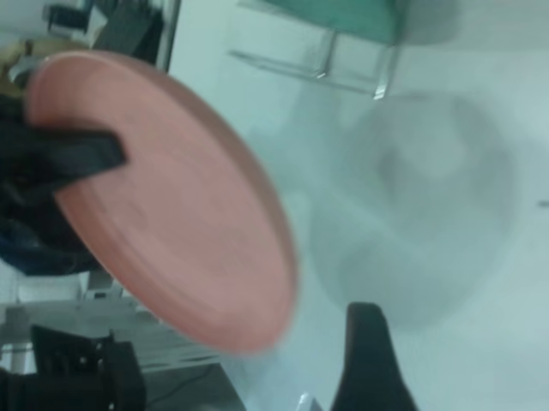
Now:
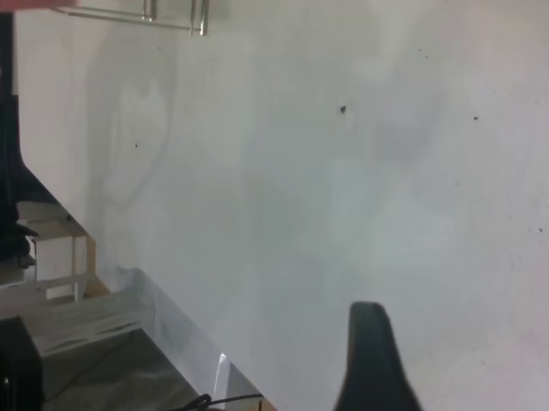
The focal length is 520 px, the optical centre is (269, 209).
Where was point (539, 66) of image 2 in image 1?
out of view
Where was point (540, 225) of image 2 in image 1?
out of view
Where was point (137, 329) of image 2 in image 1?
[215, 363]
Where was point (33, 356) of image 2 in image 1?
[140, 386]
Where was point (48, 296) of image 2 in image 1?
[135, 312]
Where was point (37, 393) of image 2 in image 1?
out of view
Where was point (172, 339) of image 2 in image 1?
[250, 381]
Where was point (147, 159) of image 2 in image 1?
[283, 209]
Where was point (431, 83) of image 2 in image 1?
out of view
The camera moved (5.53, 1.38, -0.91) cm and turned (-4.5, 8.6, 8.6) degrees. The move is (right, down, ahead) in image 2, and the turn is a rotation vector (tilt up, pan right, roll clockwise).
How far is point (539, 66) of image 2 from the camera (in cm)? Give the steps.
In image 1: out of view, so can't triangulate
Estimated depth ≈ 22.7 cm
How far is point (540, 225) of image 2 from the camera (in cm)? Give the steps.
In image 1: out of view, so can't triangulate
Estimated depth ≈ 23.4 cm
